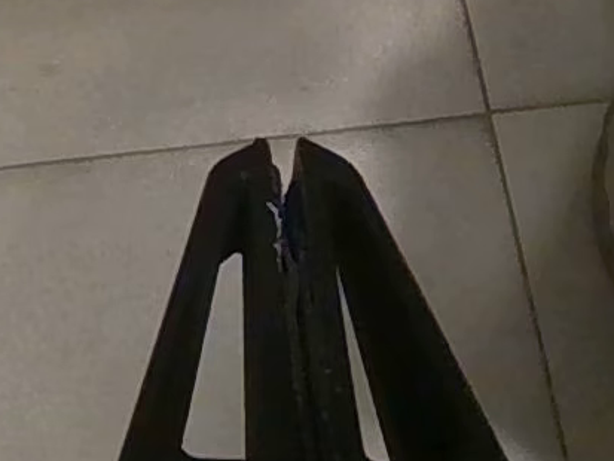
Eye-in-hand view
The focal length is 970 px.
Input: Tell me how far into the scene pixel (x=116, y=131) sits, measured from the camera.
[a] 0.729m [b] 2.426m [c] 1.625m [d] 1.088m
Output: a
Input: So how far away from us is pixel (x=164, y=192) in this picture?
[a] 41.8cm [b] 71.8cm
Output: b
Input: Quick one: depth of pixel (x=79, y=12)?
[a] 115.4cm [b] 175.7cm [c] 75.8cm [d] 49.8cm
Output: c
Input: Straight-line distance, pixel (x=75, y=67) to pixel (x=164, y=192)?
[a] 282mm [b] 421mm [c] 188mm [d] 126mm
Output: d
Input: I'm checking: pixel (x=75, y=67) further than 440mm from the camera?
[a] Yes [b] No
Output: a
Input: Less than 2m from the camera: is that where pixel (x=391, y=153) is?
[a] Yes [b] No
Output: a
